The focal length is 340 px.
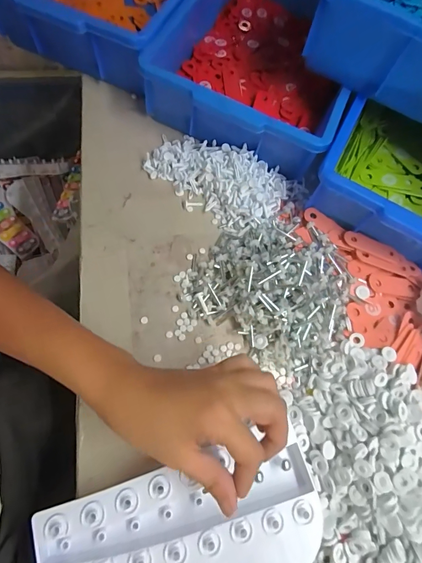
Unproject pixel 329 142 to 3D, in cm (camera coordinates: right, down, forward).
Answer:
(13.3, -15.7, 37.1)

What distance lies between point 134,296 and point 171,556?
0.754 feet

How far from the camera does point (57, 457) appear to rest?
412mm

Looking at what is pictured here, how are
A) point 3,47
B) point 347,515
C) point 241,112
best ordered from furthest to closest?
point 3,47 → point 241,112 → point 347,515

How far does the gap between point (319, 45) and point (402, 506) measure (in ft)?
1.55

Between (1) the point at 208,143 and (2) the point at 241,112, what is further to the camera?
(1) the point at 208,143

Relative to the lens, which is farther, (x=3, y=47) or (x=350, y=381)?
(x=3, y=47)

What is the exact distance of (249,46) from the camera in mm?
505

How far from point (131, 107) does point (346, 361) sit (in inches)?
16.99

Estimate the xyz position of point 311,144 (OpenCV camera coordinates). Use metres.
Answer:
(0.115, -0.157, 0.377)

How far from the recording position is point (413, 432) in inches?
13.11

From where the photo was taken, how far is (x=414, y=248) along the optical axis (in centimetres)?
38.5

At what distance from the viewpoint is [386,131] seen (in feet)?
1.52

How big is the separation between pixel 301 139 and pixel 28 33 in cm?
38.3

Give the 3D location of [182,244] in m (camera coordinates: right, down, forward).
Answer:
(-0.034, -0.047, 0.417)

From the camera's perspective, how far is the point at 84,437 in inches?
13.62

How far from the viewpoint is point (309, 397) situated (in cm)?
36.2

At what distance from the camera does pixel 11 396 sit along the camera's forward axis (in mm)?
426

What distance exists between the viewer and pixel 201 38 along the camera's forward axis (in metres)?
0.50

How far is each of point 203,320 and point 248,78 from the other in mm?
351

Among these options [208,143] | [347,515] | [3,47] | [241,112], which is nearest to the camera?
[347,515]

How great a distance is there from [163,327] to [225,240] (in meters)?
0.13

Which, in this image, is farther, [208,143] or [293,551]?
[208,143]
